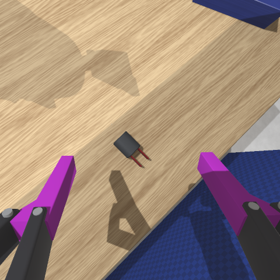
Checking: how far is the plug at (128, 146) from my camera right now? approx. 8.3 in
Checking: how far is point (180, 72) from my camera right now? approx. 10.1 in
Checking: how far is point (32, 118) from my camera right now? approx. 8.0 in
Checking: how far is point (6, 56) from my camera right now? approx. 8.0 in
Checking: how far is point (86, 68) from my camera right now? approx. 8.9 in
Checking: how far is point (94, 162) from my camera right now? approx. 8.5 in
